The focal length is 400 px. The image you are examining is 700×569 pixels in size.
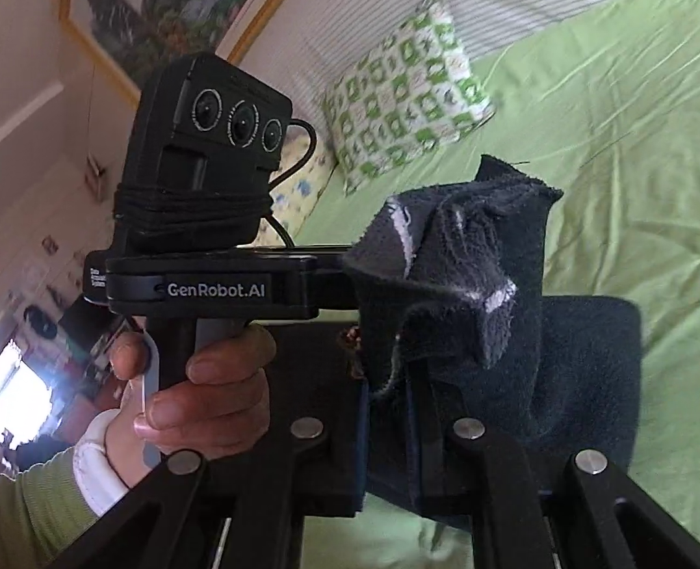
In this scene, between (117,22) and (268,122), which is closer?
(268,122)

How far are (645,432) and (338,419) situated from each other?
14.7 cm

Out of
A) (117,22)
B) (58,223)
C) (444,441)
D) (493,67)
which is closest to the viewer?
(444,441)

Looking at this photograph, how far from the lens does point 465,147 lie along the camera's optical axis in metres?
0.535

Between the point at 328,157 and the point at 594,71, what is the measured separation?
0.598 m

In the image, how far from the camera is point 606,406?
15.5cm

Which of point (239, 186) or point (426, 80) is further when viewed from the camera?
point (426, 80)

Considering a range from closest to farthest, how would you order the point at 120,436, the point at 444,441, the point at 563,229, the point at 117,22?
the point at 444,441 → the point at 120,436 → the point at 563,229 → the point at 117,22

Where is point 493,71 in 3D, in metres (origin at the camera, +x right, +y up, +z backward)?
(0.216, 0.322, -0.519)

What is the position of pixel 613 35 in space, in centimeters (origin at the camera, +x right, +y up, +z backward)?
(34.0, 31.9, -36.0)

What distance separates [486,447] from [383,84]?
2.131 ft

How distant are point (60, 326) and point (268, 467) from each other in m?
3.259

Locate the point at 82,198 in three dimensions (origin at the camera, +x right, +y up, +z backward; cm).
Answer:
(-220.0, 63.9, -268.1)

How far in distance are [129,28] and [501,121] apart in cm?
150.5

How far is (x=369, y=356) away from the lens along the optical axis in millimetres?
109

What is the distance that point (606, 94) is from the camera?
0.348 metres

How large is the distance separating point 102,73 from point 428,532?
6.807ft

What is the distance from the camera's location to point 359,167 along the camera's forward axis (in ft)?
2.375

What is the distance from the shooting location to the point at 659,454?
0.124 m

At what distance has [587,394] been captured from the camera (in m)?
0.165

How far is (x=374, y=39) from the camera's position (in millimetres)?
607

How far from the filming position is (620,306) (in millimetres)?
188

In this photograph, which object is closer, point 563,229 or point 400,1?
point 563,229
